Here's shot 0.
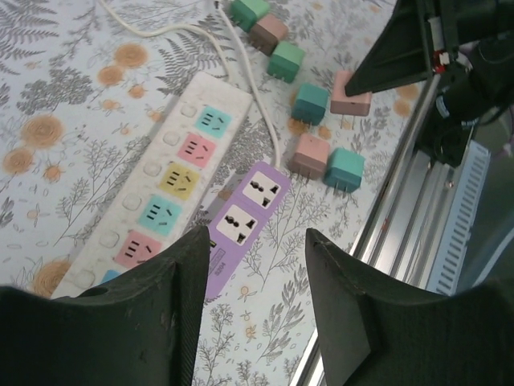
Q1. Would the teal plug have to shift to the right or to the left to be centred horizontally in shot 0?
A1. Left.

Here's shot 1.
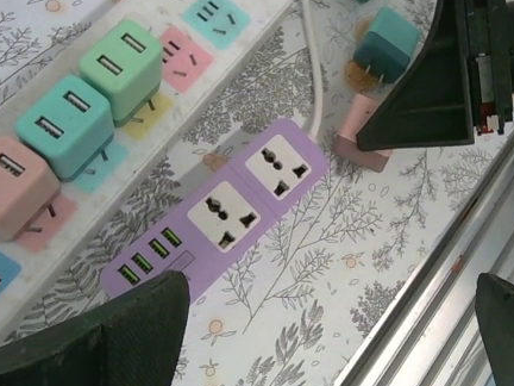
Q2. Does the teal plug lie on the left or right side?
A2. Left.

